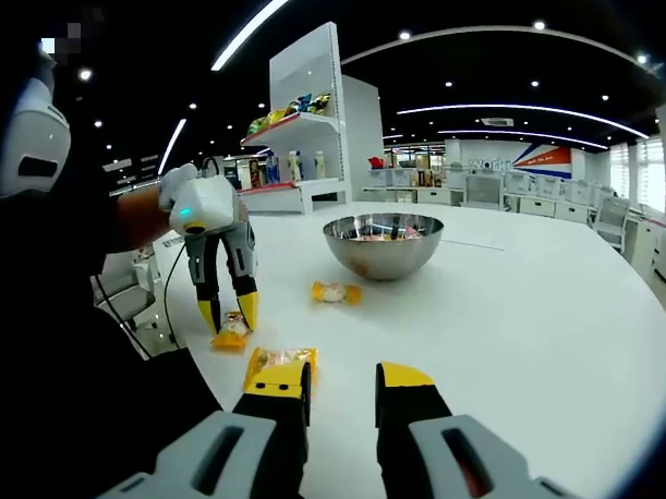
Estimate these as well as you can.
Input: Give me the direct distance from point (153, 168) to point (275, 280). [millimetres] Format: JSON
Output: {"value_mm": 7723}
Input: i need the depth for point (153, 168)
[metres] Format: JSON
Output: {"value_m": 5.187}
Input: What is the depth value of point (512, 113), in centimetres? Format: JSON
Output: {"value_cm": 369.8}
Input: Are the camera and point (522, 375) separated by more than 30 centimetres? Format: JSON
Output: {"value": false}
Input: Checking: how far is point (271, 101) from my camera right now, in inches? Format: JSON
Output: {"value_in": 60.9}
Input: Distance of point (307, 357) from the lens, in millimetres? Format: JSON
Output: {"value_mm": 202}
